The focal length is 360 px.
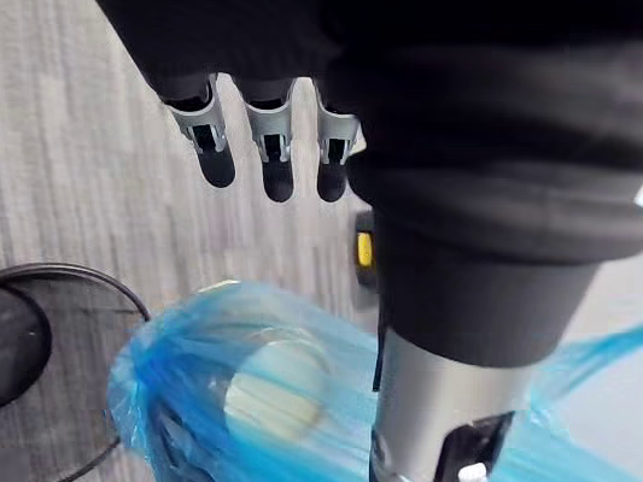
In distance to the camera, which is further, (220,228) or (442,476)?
(220,228)

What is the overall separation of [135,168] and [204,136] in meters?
0.570

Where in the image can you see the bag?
[272,397]

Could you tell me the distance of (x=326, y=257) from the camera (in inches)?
42.91

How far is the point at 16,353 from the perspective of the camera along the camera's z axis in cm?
50.1

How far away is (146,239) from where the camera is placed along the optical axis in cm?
66.8

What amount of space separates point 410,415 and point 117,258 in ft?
2.174

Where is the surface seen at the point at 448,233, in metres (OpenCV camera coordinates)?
(0.018, -0.001, 0.052)

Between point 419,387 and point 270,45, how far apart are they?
67mm

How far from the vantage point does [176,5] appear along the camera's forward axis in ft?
0.215

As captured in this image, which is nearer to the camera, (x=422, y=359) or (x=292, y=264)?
(x=422, y=359)

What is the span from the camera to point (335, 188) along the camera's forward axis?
6.81 inches

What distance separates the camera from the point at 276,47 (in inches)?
2.71

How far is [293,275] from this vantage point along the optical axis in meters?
0.973

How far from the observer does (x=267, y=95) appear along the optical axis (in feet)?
0.441

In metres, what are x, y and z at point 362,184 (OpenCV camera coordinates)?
(0.007, -0.010, 0.062)

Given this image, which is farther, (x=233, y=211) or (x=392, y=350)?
(x=233, y=211)

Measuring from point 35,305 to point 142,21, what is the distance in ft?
1.903
